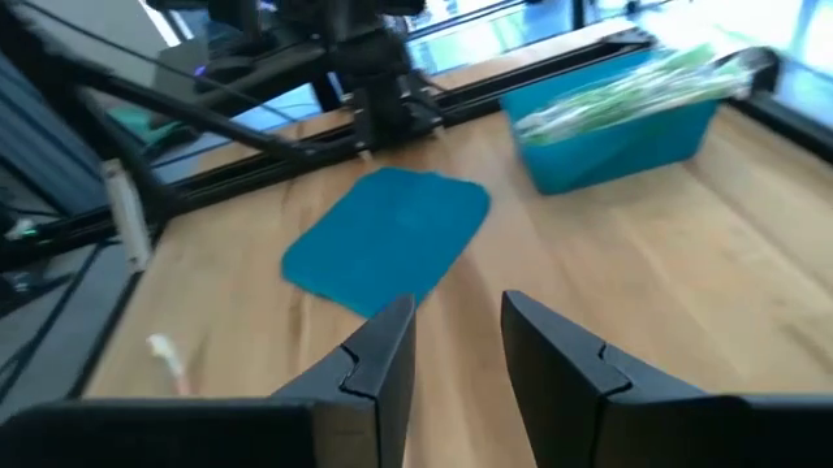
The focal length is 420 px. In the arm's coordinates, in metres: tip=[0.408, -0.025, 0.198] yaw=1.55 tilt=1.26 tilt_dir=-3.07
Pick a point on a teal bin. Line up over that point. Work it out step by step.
Teal bin: at (655, 141)
Spot straight below the gripper: below the image
Gap right in the image ≈ 0.171 m
Gap up in the image ≈ 0.295 m
Image right, in the arm's axes = (cos(yaw), sin(yaw)) = (cos(1.55), sin(1.55)) = (0.021, 1.000)
Image up, in the arm's axes = (-sin(yaw), cos(yaw)) = (-1.000, 0.021)
Move = gap right × image right + gap up × image up = 0.171 × (0.021, 1.000) + 0.295 × (-1.000, 0.021) = (-0.291, 0.177) m
New position = tip + move = (0.408, -0.025) + (-0.291, 0.177) = (0.117, 0.152) m
Distance to move = √((-0.291)² + 0.177²) = 0.341 m
Lined up to begin with (within 0.02 m)? 0.341 ≥ 0.02, so no
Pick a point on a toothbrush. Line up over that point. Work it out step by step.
Toothbrush: at (160, 343)
Spot straight below the gripper: below the image
Gap right in the image ≈ -0.341 m
Gap up in the image ≈ 0.183 m
Image right, in the arm's axes = (cos(yaw), sin(yaw)) = (cos(1.55), sin(1.55)) = (0.021, 1.000)
Image up, in the arm's axes = (-sin(yaw), cos(yaw)) = (-1.000, 0.021)
Move = gap right × image right + gap up × image up = -0.341 × (0.021, 1.000) + 0.183 × (-1.000, 0.021) = (-0.190, -0.337) m
New position = tip + move = (0.408, -0.025) + (-0.190, -0.337) = (0.218, -0.362) m
Distance to move = √((-0.190)² + (-0.337)²) = 0.387 m
Lined up to begin with (within 0.02 m)? 0.387 ≥ 0.02, so no
